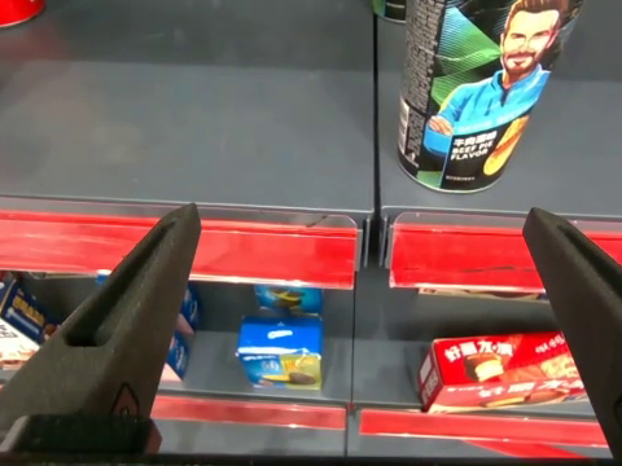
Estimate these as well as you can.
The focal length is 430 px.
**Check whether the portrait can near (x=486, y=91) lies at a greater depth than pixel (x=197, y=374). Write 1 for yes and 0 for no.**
0

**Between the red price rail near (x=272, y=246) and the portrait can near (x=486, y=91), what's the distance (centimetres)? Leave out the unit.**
13.8

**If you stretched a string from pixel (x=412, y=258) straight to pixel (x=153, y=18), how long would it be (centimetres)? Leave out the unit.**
30.9

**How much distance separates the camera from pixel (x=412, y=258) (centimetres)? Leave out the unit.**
24.0

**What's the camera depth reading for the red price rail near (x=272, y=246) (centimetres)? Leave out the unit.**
24.6

